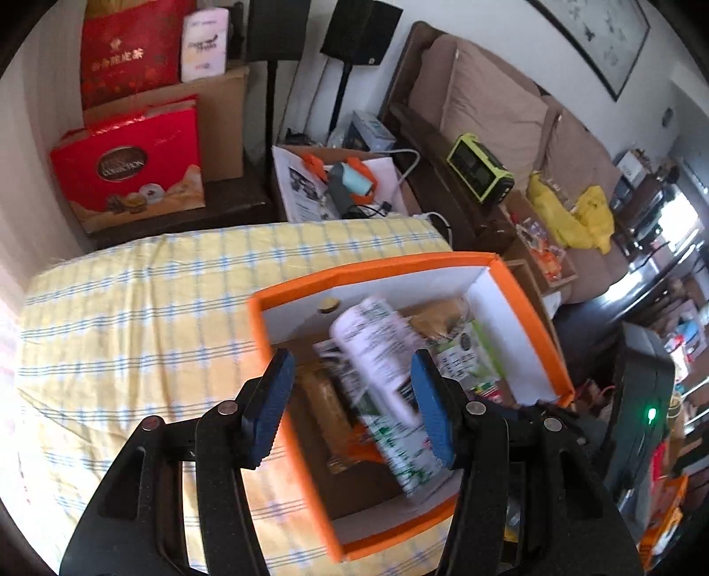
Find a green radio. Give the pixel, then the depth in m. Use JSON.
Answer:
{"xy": [480, 168], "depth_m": 0.472}

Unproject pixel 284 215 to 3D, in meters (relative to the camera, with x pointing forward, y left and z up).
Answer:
(0.507, 0.132, 0.137)

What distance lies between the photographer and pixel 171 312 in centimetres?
21.5

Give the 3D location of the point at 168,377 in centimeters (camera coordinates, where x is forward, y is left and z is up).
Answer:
(18.4, 15.6, -7.8)

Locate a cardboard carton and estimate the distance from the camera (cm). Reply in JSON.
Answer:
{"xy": [231, 120], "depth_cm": 45.6}

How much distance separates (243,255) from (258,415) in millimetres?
226

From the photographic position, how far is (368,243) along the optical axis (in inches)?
12.68

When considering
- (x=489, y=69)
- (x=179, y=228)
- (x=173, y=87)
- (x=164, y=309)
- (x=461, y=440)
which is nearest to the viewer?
(x=461, y=440)

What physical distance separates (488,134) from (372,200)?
464 millimetres

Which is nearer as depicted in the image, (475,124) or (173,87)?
(173,87)

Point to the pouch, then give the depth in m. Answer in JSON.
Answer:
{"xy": [376, 350], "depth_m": 0.187}

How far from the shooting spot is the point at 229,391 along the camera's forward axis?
0.20 m

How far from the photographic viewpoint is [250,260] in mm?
269

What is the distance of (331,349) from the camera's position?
0.663 ft

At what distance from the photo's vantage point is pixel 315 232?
31.0 cm

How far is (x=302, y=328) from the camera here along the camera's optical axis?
0.23 meters

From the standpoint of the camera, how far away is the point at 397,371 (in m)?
0.18

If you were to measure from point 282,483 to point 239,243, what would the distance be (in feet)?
0.77

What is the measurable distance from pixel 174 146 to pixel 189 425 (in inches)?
19.83

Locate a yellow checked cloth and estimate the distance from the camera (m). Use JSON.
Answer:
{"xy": [133, 319], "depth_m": 0.197}

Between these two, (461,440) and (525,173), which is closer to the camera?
(461,440)
